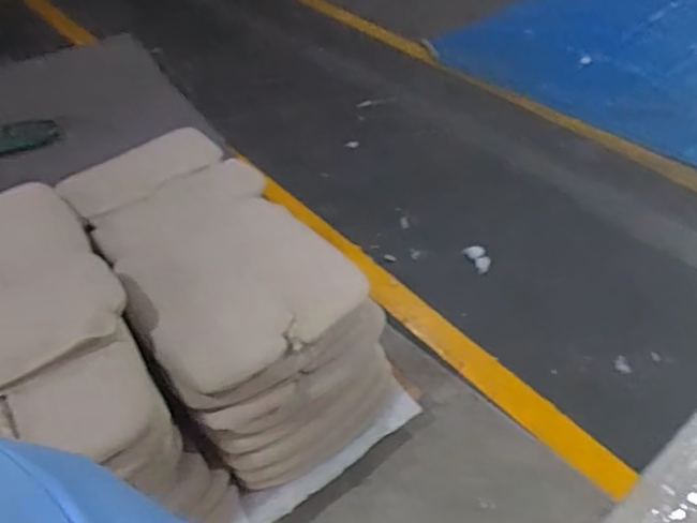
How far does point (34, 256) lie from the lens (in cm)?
127.9

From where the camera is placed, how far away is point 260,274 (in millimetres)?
1444

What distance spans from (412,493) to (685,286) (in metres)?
1.176

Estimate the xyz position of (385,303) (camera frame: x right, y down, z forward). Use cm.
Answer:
(11.9, 13.6, 198.8)

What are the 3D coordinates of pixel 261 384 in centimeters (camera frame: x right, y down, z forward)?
(-17.1, 24.1, 121.3)

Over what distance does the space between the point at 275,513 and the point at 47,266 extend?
28.41 inches

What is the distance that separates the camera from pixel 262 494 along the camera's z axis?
1387 millimetres

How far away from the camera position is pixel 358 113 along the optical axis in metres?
2.828

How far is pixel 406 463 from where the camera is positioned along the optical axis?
1582 millimetres

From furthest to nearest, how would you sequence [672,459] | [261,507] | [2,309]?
[261,507]
[2,309]
[672,459]

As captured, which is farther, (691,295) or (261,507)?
(691,295)

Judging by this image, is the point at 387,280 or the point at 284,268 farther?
the point at 387,280

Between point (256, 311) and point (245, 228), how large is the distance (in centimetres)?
26.4

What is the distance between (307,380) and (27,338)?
55.2 centimetres

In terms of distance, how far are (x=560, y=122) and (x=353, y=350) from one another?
169.6 cm

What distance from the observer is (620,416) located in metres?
1.694

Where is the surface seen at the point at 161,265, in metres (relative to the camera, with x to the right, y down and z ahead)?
(-0.454, 0.009, 1.498)

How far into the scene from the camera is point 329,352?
1318mm

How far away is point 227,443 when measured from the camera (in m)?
1.271

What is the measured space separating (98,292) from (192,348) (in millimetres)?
226

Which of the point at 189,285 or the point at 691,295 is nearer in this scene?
the point at 189,285

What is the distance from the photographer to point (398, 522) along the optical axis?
1512 millimetres

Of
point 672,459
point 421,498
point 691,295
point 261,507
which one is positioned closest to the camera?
point 672,459
